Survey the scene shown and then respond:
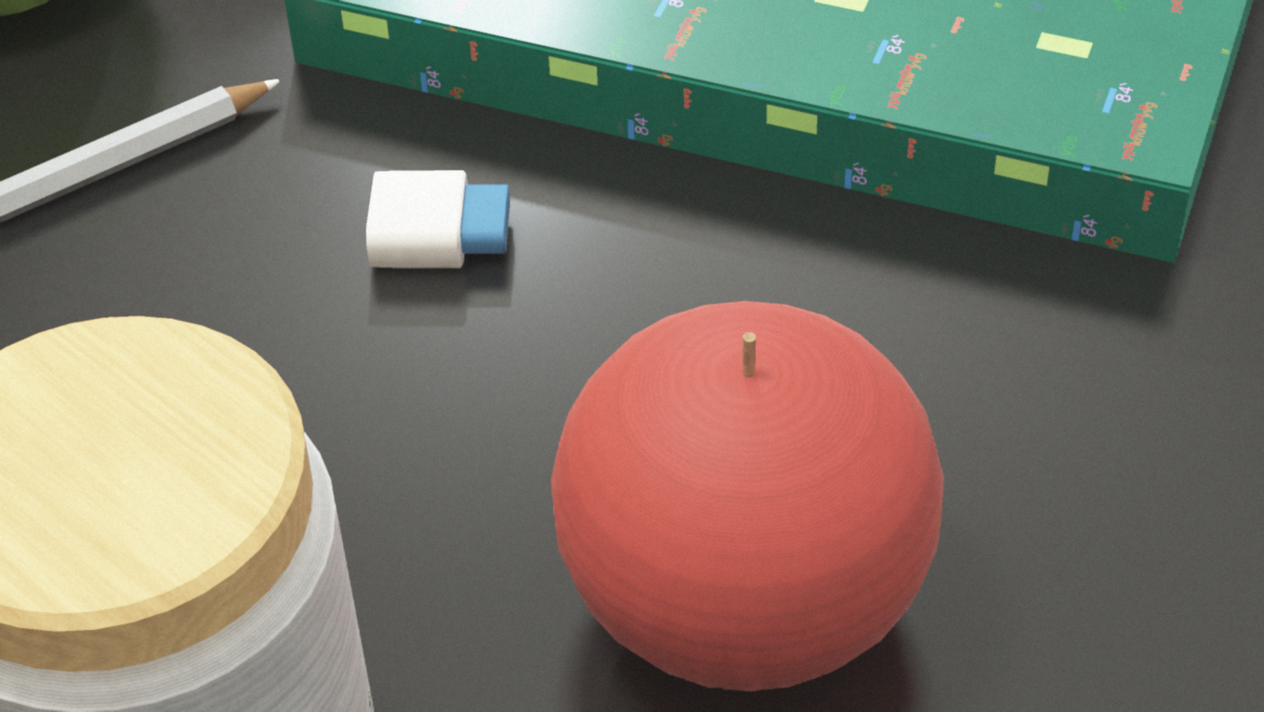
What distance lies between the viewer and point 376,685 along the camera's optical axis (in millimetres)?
497

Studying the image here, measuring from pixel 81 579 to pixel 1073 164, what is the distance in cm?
28.5

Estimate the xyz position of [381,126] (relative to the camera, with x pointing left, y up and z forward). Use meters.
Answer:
(0.066, 0.060, 0.618)

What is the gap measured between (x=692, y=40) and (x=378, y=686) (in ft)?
0.639

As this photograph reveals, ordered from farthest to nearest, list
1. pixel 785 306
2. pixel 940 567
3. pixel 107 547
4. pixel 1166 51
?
pixel 1166 51
pixel 940 567
pixel 785 306
pixel 107 547

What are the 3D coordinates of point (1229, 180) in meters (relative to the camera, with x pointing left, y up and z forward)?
(-0.151, 0.044, 0.595)

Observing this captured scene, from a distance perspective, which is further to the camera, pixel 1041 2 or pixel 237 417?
pixel 1041 2

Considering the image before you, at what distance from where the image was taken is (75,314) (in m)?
0.574

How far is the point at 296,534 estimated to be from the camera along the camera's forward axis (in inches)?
15.41

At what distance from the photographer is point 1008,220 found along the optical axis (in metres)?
0.585

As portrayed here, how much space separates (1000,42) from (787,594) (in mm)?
205

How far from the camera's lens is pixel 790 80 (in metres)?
0.588

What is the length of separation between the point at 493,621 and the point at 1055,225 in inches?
6.98

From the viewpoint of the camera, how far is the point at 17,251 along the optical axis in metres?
0.589

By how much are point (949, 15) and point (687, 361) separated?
7.22 inches

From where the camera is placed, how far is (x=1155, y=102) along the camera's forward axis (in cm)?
57.9

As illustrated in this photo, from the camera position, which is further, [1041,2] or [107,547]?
[1041,2]

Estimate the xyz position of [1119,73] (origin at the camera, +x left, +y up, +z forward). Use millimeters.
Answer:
(-122, 70, 587)

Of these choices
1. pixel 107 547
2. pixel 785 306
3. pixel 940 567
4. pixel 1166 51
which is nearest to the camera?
pixel 107 547

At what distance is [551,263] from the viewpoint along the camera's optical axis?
58.2 cm

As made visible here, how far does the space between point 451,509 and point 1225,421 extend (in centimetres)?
17.8

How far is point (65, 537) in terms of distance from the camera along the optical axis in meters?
0.380
